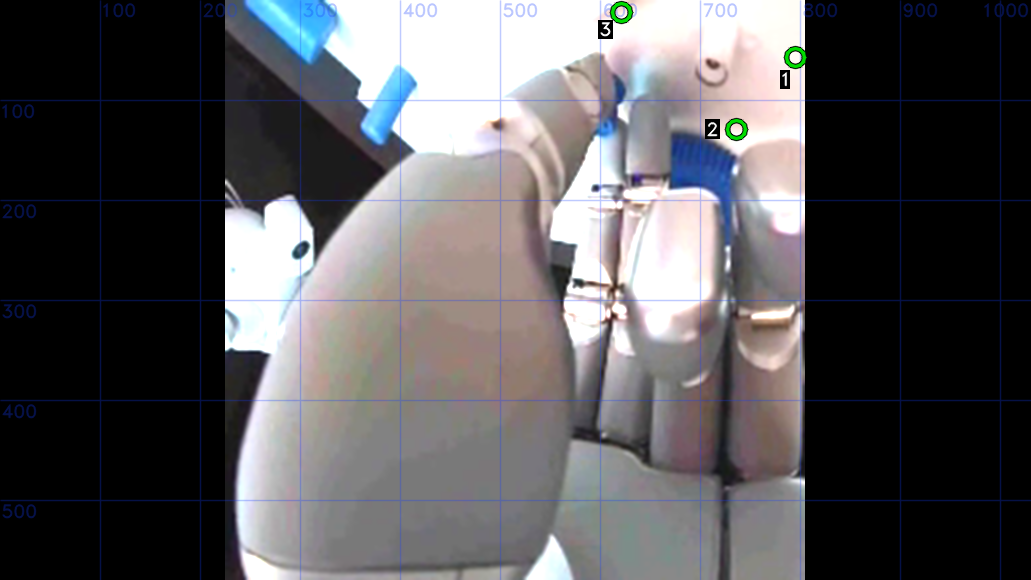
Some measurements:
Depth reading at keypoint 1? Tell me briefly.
6.9 centimeters, roughly.
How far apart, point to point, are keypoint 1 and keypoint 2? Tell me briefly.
Close to 3.5 centimeters.
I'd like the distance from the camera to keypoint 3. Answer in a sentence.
Its depth is about 9.2 centimeters.
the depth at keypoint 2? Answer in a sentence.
I'd estimate 10.4 centimeters.
